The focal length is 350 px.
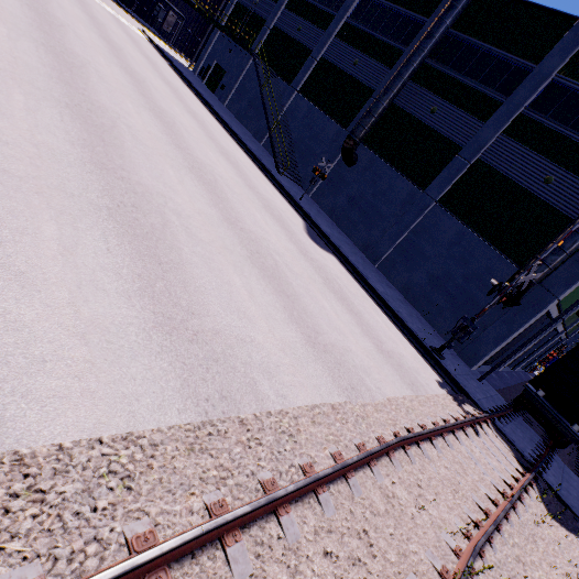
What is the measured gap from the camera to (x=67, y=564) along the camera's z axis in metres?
2.48

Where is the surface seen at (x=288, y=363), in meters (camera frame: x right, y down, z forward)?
(0.00, 1.50, 6.94)

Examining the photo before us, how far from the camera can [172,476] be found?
3526mm

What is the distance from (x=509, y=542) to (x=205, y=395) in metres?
7.09

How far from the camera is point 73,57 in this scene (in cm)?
1402

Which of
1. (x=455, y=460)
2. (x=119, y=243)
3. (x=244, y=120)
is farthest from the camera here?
(x=244, y=120)

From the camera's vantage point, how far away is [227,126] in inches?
1047

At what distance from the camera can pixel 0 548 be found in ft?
7.74

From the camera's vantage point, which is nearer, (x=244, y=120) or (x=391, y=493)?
(x=391, y=493)

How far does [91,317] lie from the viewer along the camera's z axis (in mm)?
4731

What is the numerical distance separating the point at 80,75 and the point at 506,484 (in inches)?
725

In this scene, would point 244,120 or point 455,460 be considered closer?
point 455,460

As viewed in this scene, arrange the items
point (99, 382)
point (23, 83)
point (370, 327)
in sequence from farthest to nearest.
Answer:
point (370, 327) → point (23, 83) → point (99, 382)

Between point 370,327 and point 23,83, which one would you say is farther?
point 370,327

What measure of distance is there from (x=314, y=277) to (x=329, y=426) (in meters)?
7.07

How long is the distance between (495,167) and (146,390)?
2010cm

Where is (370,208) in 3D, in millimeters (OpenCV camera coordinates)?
(5226, -5084, 22658)

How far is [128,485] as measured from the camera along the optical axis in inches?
126

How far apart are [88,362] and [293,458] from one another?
2.88m

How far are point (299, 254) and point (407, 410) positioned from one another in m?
7.06

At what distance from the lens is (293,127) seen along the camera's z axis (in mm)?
28689

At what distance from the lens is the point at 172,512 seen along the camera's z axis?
3.20m

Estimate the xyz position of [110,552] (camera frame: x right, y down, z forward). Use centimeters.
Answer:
(-139, 206, 269)
